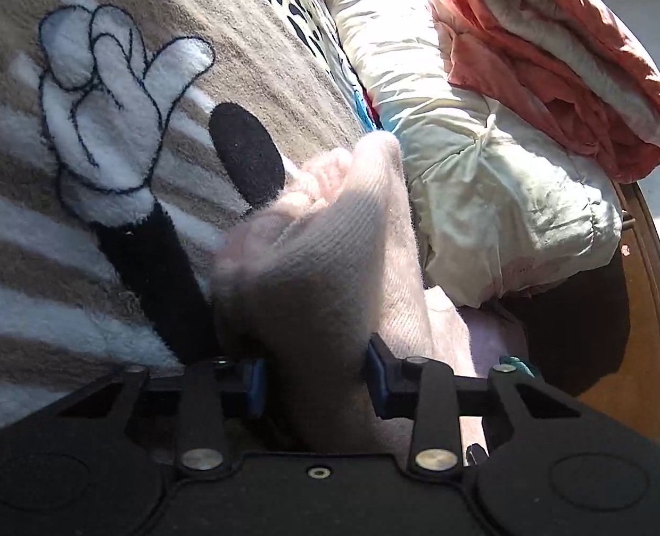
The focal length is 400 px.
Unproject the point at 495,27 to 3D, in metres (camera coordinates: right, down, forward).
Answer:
(0.245, -0.346, 0.464)

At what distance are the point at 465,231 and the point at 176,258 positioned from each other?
0.38 m

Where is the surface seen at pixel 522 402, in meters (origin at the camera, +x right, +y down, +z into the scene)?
(0.043, 0.030, 0.078)

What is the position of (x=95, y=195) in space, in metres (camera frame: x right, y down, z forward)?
(-0.069, -0.021, 0.101)

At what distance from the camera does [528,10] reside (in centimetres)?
44.7

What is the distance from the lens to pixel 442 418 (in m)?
0.08

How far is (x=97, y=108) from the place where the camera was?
0.10m

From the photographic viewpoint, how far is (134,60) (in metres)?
0.12

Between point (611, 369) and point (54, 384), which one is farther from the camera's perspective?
point (611, 369)

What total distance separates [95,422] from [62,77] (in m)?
0.10

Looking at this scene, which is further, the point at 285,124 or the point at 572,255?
the point at 572,255

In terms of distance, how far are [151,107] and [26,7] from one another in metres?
0.07

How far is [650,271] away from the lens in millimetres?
714

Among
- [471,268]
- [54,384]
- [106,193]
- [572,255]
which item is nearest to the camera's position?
[54,384]

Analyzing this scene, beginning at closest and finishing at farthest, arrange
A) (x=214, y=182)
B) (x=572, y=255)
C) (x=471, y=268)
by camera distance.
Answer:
1. (x=214, y=182)
2. (x=471, y=268)
3. (x=572, y=255)

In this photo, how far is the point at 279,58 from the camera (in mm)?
264

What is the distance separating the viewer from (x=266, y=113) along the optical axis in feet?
0.73

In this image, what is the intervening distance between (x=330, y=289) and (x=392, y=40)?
20.99 inches

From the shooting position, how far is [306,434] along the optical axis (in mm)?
130

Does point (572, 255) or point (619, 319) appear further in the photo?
point (619, 319)

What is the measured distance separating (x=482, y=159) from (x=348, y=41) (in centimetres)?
28.3

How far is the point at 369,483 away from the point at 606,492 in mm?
41

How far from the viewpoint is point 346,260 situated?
4.82 inches
